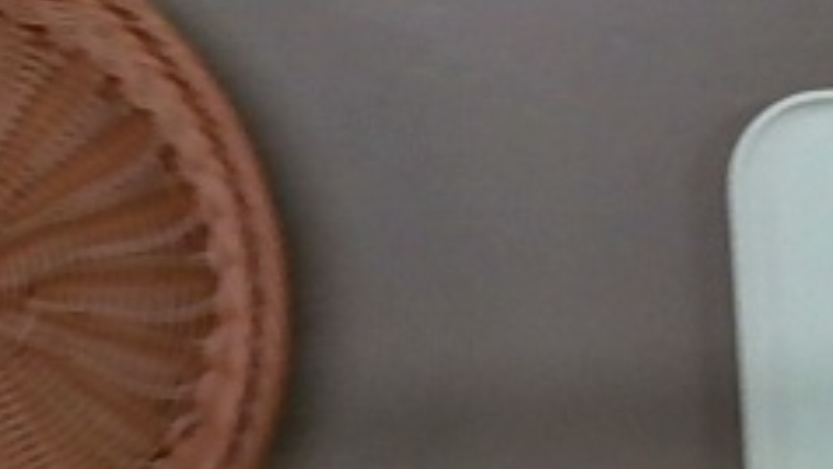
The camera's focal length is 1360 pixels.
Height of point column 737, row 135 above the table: 0mm
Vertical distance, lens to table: 528mm
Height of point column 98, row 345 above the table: 16mm
